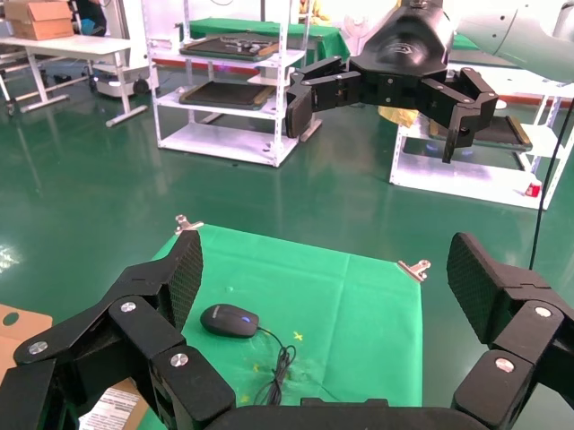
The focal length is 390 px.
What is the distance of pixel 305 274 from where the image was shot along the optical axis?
86.7 centimetres

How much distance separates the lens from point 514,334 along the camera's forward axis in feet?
0.304

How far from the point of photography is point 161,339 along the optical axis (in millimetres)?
94

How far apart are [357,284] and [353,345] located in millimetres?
164

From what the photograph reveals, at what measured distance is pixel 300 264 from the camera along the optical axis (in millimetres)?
894

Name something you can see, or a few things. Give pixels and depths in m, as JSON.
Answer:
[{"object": "mouse", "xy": [230, 320], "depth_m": 0.709}]

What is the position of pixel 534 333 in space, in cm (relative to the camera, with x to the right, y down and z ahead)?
(6.1, 2.9, 9.3)

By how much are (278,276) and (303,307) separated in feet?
0.348

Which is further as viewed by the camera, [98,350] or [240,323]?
[240,323]

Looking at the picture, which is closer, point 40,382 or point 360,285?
point 40,382

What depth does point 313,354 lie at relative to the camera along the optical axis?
0.687m

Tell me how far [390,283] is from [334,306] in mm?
149

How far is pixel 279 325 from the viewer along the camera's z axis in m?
0.740

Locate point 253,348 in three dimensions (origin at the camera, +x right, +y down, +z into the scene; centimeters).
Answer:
(-5.9, 23.8, 69.5)

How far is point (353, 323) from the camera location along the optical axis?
0.748 m

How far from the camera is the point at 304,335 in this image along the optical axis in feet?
2.369

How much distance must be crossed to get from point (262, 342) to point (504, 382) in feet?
2.178
